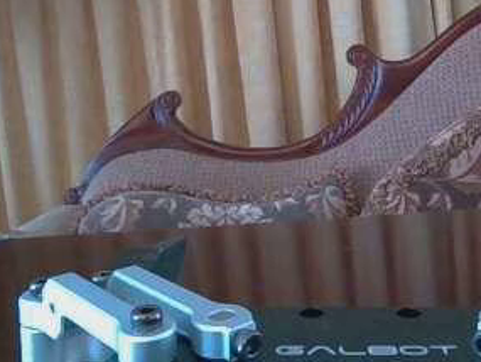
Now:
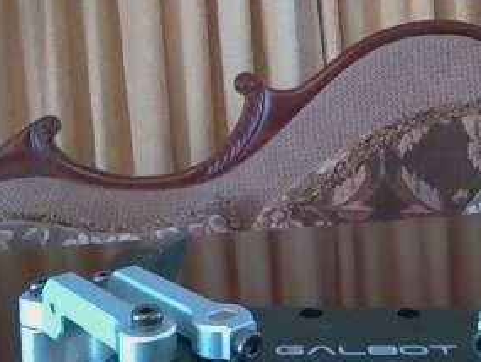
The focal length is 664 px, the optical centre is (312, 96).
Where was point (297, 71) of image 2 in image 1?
[408, 42]
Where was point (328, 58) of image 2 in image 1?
[439, 28]
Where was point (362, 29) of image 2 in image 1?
out of view
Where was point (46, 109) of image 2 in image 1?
[166, 83]
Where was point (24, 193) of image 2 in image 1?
[151, 164]
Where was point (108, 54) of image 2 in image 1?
[222, 29]
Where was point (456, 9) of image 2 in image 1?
out of view
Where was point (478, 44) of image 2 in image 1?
out of view
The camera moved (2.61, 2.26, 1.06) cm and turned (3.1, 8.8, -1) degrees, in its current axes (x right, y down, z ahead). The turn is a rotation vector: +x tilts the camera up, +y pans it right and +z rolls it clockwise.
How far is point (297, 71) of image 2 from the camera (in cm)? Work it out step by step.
Same point in image 1: (408, 42)
Lens distortion: small
With the camera's turn undone = (408, 42) rotated by (-3.1, -8.8, 1) degrees = (306, 79)
Shift in x = 306 − 297 = 9 px, too small to triangulate
Estimated depth ≈ 227.3 cm
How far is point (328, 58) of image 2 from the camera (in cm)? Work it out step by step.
Same point in image 1: (439, 28)
Lens distortion: small
With the camera's turn undone = (439, 28) rotated by (-3.1, -8.8, 1) degrees = (336, 66)
Shift in x = 336 − 328 = 8 px, too small to triangulate
Estimated depth ≈ 232.7 cm
